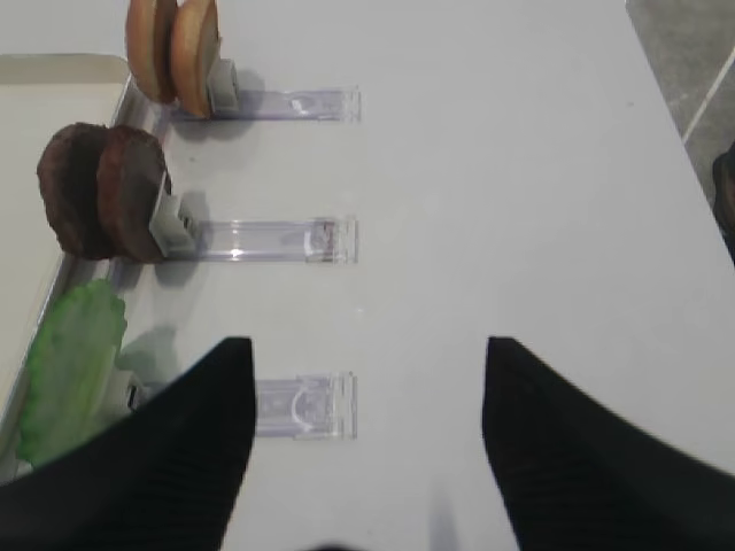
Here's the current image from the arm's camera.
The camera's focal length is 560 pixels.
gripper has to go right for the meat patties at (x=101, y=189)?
no

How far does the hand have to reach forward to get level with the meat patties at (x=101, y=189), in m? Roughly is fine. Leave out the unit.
0.22

